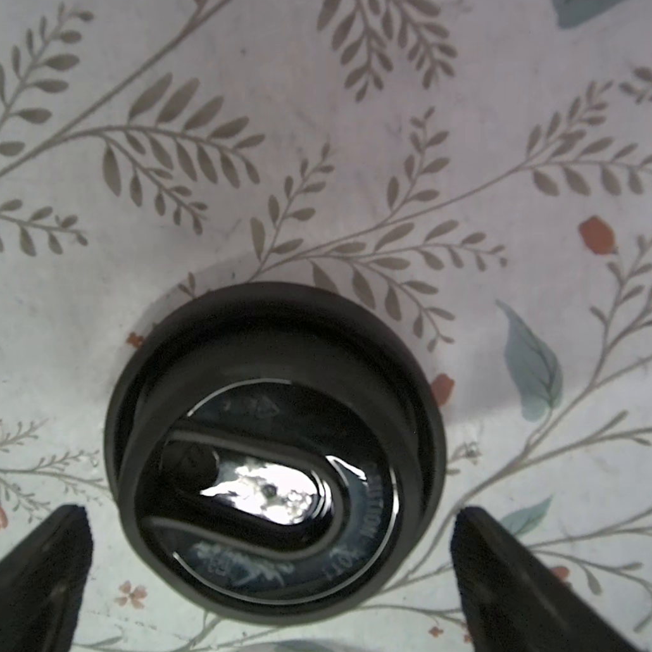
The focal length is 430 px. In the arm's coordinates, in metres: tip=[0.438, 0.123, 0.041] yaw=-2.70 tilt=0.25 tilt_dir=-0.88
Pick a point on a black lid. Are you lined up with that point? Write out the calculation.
Black lid: at (276, 445)
Spot straight below the gripper: (276, 496)
Error right in the picture ≈ 0.000 m
Error up in the picture ≈ 0.016 m
Picture right, in the arm's axes = (cos(yaw), sin(yaw)) = (cos(-2.70), sin(-2.70)) = (-0.904, -0.427)
Picture up, in the arm's axes = (-sin(yaw), cos(yaw)) = (0.427, -0.904)
Move = error right * picture right + error up * picture up = 0.000 * (-0.904, -0.427) + 0.016 * (0.427, -0.904) = (0.007, -0.014) m
Target = tip + move = (0.438, 0.123) + (0.007, -0.014) = (0.445, 0.109) m
Length of the move = sqrt(0.007^2 + (-0.014)^2) = 0.016 m
Lined up (within 0.02 m)? 0.016 < 0.02, so yes
